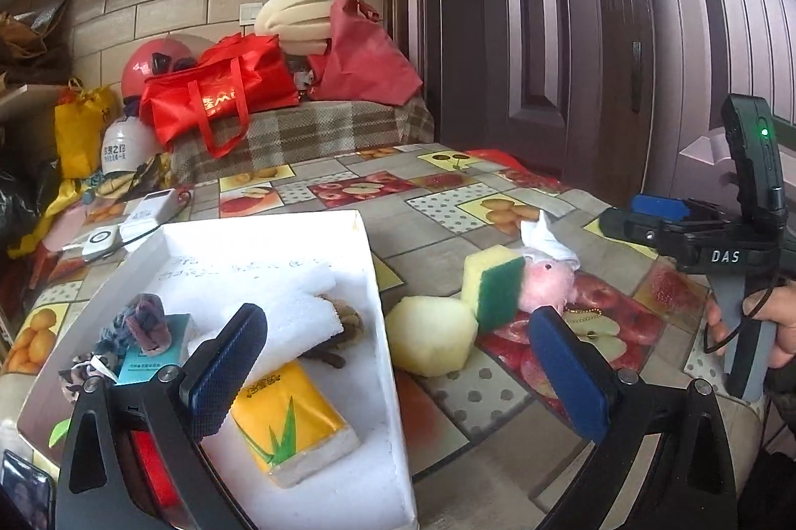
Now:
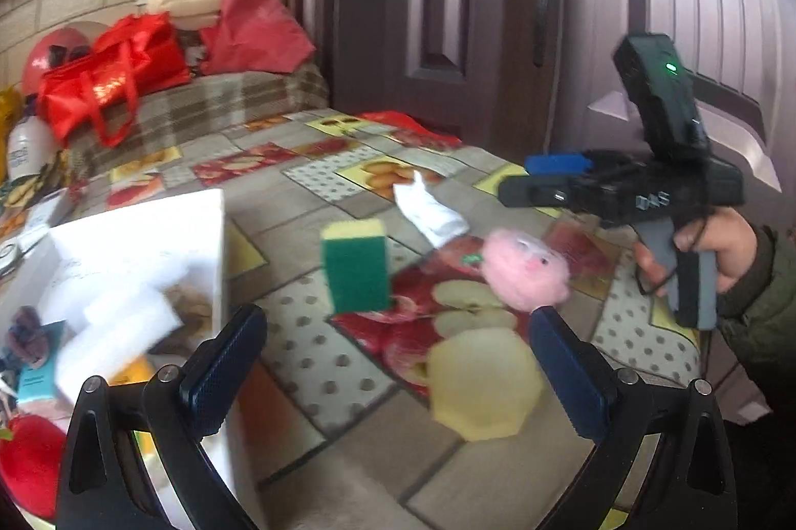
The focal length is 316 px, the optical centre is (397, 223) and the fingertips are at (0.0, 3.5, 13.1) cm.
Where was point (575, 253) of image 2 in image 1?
[671, 293]
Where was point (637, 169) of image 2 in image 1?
[722, 224]
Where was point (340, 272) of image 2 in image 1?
[487, 297]
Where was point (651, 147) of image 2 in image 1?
[741, 207]
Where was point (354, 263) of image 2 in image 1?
[499, 290]
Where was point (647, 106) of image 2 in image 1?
[741, 167]
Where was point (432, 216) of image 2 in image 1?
[549, 252]
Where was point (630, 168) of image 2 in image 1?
[717, 223]
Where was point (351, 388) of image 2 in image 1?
[493, 397]
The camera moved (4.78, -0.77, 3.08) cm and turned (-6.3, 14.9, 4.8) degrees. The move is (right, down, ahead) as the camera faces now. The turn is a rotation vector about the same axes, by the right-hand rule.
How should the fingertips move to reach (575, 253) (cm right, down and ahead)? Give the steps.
Match in image 1: (671, 293)
Lens distortion: too large to triangulate
Depth ≈ 27.9 cm
Right of the camera ≈ 17.8 cm
Down from the camera ≈ 3.0 cm
From the fingertips = (right, down, depth) - fingertips = (17.8, 3.0, 27.9) - (0.0, 3.5, 13.1) = (17.8, -0.5, 14.8) cm
Is that point where the fingertips would close? no
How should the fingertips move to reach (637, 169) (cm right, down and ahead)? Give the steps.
Match in image 1: (722, 224)
Lens distortion: too large to triangulate
Depth ≈ 14.4 cm
Right of the camera ≈ 14.1 cm
Down from the camera ≈ -3.2 cm
From the fingertips = (right, down, depth) - fingertips = (14.1, -3.2, 14.4) - (0.0, 3.5, 13.1) = (14.1, -6.7, 1.3) cm
Is that point where the fingertips would close? no
